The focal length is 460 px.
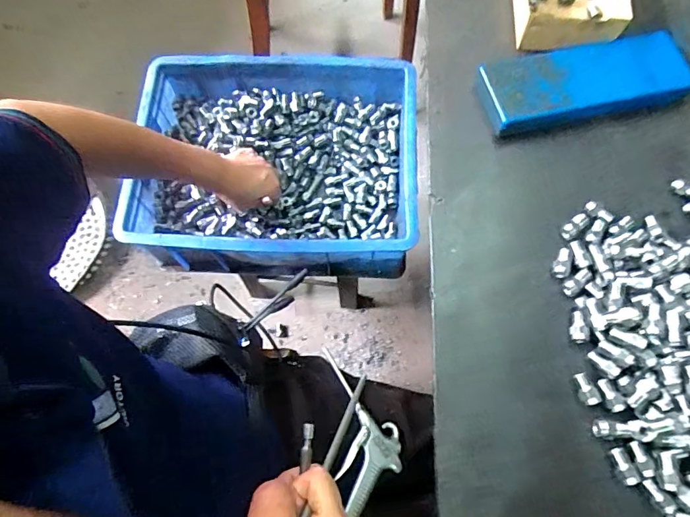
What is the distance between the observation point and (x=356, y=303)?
108.4cm

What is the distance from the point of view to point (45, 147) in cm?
34.1

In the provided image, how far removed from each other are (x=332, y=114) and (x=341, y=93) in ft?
0.122

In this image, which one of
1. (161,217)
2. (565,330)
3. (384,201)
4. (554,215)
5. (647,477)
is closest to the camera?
(647,477)

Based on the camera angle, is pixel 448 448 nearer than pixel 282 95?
Yes

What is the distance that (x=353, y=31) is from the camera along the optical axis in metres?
1.596

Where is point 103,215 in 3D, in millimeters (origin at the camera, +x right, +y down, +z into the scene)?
(-597, -105, 1139)

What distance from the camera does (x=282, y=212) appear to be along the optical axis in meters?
0.724

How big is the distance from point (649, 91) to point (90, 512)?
2.142 feet

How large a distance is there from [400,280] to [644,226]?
0.640 meters

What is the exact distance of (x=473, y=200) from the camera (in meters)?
0.511

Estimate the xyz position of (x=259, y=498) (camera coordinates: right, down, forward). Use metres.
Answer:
(-0.055, 0.153, 0.294)

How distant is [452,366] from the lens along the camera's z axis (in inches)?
17.49

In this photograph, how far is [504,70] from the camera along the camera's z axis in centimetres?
55.1

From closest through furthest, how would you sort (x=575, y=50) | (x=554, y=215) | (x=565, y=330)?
(x=565, y=330) → (x=554, y=215) → (x=575, y=50)

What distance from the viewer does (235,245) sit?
587 mm

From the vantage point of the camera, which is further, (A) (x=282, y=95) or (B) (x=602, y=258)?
(A) (x=282, y=95)

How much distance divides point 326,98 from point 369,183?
152mm

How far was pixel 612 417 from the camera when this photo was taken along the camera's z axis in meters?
0.422

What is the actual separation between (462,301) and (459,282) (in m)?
0.021

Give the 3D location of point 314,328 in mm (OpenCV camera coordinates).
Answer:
(-71, 160, 1059)

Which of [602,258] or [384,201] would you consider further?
[384,201]

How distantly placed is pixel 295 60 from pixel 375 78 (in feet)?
0.403
